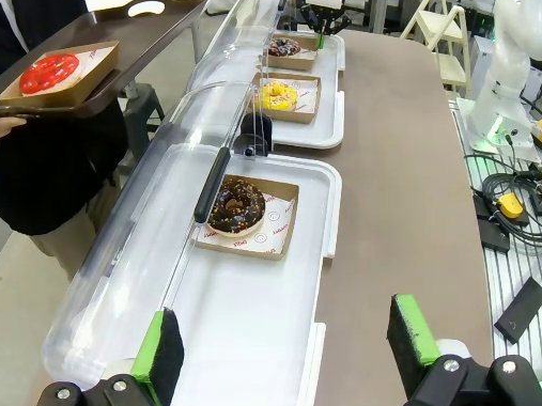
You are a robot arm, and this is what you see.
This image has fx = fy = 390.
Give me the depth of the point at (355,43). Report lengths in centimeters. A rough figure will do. 98 centimeters
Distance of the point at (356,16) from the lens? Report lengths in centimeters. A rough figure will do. 304 centimeters
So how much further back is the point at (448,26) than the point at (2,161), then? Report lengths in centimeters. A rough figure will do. 101 centimeters
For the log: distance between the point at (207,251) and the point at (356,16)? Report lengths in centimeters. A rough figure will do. 312 centimeters
